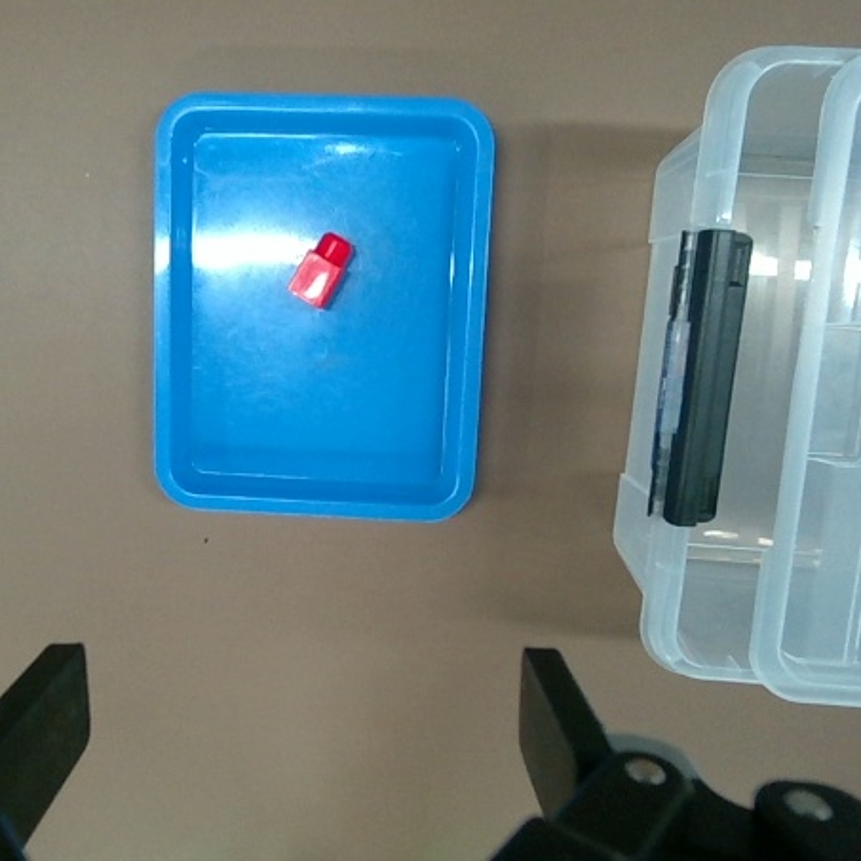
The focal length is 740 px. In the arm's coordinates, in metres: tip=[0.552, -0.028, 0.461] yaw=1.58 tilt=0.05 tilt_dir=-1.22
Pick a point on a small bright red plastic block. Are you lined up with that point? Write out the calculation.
Small bright red plastic block: pixel (316, 280)
Spot straight below the gripper: (366, 427)
Error right in the picture ≈ -0.037 m
Error up in the picture ≈ 0.122 m
Picture right, in the arm's axes = (cos(yaw), sin(yaw)) = (cos(1.58), sin(1.58)) = (-0.009, 1.000)
Picture up, in the arm's axes = (-sin(yaw), cos(yaw)) = (-1.000, -0.009)
Move = error right × picture right + error up × picture up = -0.037 × (-0.009, 1.000) + 0.122 × (-1.000, -0.009) = (-0.122, -0.038) m
Target = tip + move = (0.552, -0.028) + (-0.122, -0.038) = (0.430, -0.066) m
Length of the move = √((-0.122)² + (-0.038)²) = 0.128 m
Lined up (within 0.02 m)? 0.128 ≥ 0.02, so no
